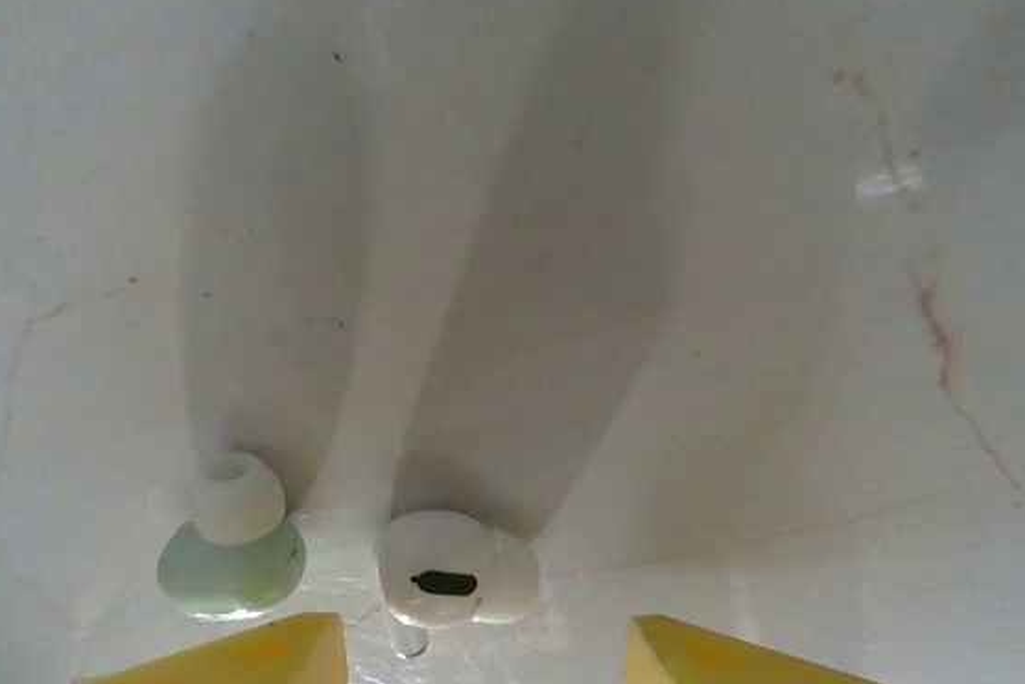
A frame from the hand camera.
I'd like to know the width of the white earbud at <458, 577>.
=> 1.4 centimetres
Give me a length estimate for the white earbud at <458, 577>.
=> 2.2 centimetres
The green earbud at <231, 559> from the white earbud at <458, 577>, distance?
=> 3.1 centimetres
